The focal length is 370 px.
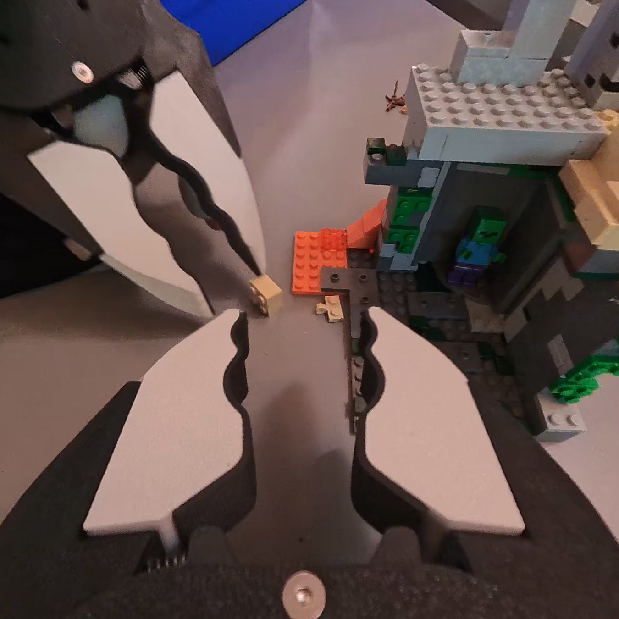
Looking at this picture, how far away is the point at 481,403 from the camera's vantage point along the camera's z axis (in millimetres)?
85

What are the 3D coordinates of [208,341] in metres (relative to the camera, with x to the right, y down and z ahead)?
(-0.030, 0.010, 0.107)

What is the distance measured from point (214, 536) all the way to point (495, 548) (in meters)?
0.04

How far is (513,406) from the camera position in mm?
172

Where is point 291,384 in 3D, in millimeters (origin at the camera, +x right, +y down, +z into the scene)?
(-9, 38, 180)

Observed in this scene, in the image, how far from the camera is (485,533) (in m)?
0.06

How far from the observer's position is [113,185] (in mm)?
152

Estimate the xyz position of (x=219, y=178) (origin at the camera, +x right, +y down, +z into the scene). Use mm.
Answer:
(-42, -59, 175)

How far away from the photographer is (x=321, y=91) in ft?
1.16

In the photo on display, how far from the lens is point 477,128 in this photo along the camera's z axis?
0.14m

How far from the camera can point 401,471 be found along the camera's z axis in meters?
0.07

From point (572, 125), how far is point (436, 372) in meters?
0.11

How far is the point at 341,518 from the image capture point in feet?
0.48

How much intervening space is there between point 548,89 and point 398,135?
0.566 ft

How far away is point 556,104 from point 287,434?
0.561ft

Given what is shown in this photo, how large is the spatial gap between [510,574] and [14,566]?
7.5 cm

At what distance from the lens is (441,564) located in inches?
2.47

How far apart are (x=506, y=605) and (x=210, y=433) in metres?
0.06
